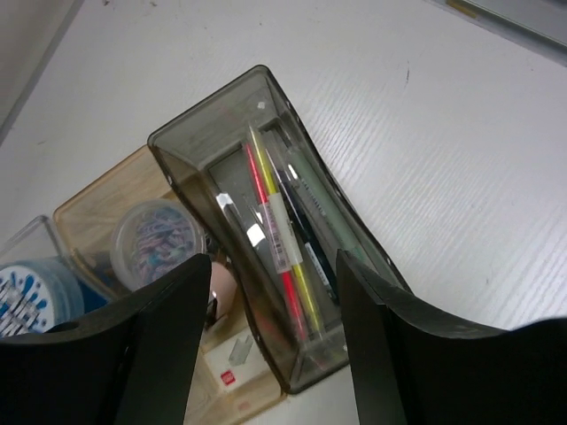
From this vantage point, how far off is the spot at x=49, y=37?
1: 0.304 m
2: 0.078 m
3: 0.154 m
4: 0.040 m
1

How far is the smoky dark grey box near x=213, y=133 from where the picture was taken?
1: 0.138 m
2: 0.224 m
2

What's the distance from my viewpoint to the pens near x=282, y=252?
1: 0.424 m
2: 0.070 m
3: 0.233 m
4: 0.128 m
3

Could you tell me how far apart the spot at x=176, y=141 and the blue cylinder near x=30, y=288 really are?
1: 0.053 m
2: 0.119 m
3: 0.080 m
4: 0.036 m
2

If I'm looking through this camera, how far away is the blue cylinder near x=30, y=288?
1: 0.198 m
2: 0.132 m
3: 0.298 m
1

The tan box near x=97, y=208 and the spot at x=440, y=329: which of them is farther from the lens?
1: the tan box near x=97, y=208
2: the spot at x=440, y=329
1

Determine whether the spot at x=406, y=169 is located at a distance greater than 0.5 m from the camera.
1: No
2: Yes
1

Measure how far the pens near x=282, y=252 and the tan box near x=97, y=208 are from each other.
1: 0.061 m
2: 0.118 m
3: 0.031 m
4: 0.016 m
2

